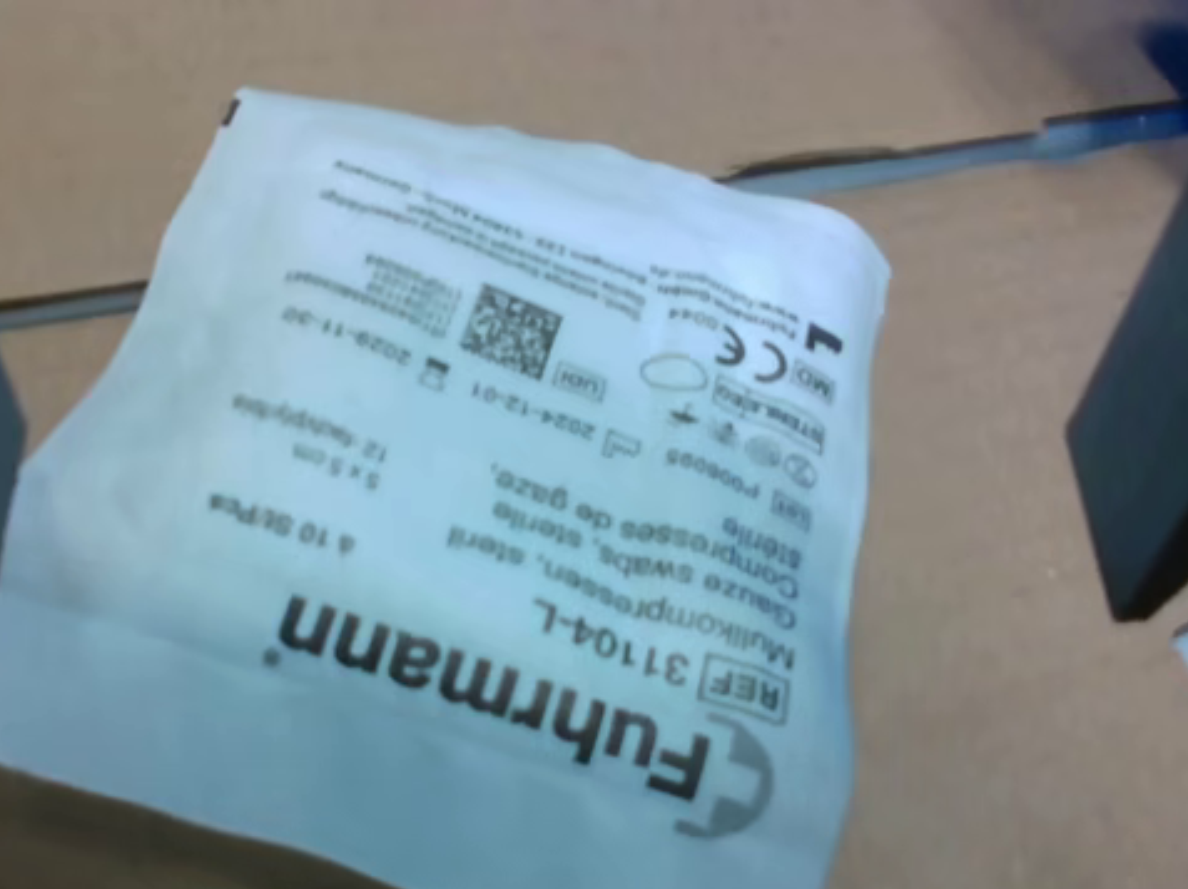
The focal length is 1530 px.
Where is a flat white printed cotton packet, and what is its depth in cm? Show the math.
Location: (442, 573)
Opposite edges: (97, 381), (848, 632)
Size in the image = √((848 − 97)² + (632 − 381)²) = 792 px
True size ≈ 6.9 cm
Distance from the camera = focal length × true size ÷ size in the image = 1530 × 6.9 ÷ 792 = 13.3 cm
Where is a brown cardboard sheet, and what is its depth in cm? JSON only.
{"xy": [1089, 823], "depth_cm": 15.9}
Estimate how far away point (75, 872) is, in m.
0.133
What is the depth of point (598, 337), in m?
0.144
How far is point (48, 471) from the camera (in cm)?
12.5
